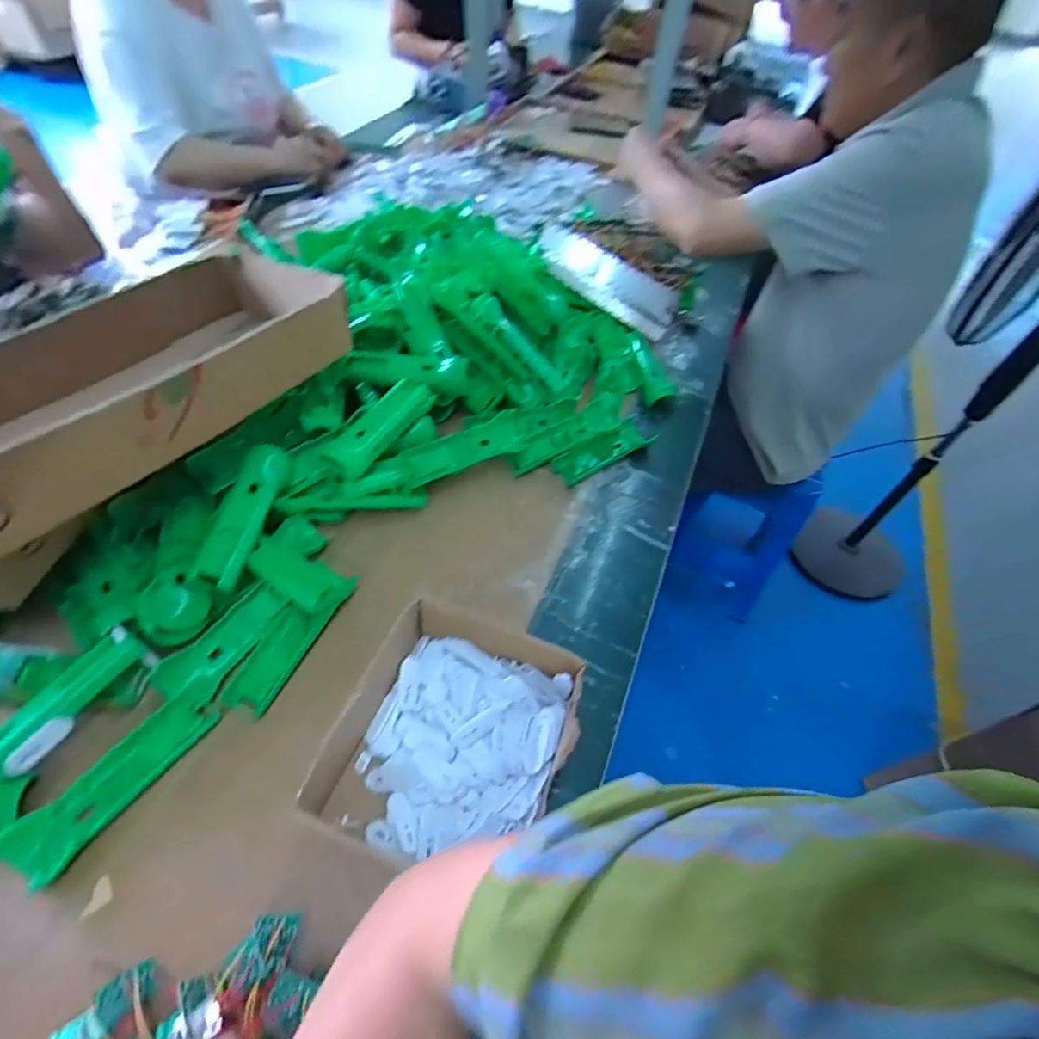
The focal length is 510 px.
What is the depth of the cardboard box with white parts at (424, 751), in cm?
44.1
